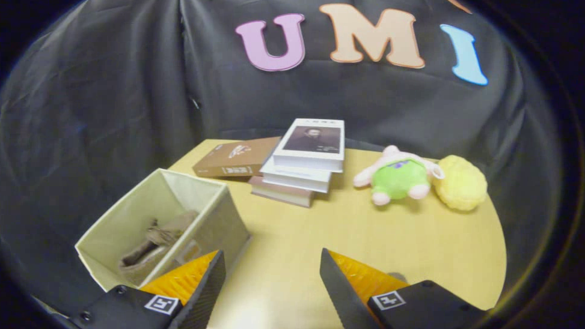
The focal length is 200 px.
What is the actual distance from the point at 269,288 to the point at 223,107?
94.7cm

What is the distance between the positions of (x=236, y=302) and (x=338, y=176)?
44.4 cm

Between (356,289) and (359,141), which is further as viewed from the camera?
(359,141)

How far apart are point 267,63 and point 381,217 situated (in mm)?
796

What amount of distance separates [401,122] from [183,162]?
91.4 cm

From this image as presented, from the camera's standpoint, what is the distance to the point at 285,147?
1.649 ft

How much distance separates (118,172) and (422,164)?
101.0 centimetres

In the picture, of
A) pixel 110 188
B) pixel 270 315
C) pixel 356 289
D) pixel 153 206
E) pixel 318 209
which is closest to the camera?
pixel 356 289

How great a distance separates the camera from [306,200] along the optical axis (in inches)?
17.71

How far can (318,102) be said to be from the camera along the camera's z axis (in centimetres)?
79.0

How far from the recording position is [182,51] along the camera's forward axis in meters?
0.743

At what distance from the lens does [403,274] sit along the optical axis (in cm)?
27.3

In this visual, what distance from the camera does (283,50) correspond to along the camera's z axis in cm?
69.9

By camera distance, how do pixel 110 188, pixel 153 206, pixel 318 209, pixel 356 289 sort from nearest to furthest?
pixel 356 289
pixel 153 206
pixel 318 209
pixel 110 188

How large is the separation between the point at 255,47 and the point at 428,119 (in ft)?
2.605

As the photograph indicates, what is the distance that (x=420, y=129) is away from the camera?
0.659m

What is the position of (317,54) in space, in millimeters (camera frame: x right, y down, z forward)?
(110, -503, 665)

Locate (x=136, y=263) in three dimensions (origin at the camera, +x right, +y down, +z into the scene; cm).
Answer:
(-29.2, 21.0, 23.8)

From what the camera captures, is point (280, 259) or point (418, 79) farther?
point (418, 79)

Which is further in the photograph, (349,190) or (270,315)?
(349,190)

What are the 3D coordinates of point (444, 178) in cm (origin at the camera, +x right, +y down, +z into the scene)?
(40.2, 2.9, 40.4)

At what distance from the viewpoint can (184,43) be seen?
72.8cm

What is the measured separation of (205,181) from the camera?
0.302 m
